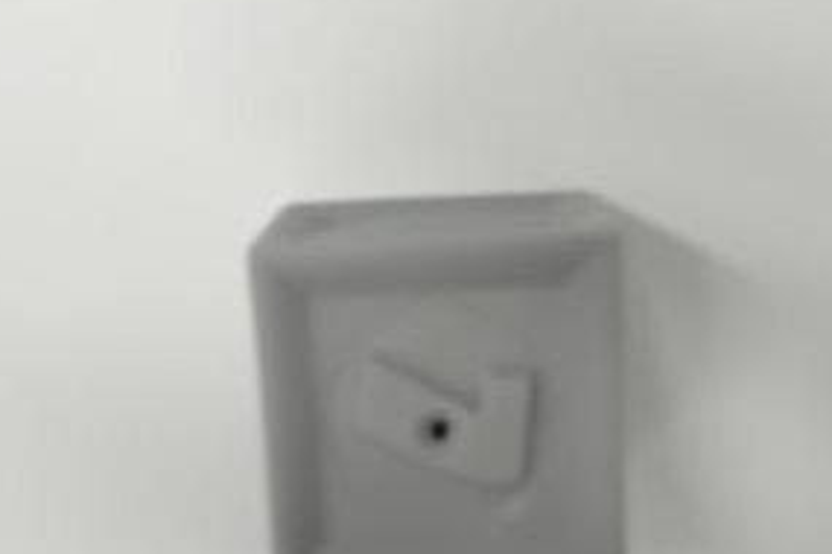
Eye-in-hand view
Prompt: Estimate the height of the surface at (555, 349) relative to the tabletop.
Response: 51 mm

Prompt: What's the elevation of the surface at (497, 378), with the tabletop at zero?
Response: 52 mm

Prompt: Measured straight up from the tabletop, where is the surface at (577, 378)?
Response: 51 mm

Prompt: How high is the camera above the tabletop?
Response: 262 mm

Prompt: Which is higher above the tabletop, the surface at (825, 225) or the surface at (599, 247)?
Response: The surface at (599, 247)

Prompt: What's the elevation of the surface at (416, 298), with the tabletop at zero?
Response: 52 mm

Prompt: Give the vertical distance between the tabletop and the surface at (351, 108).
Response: 0 mm

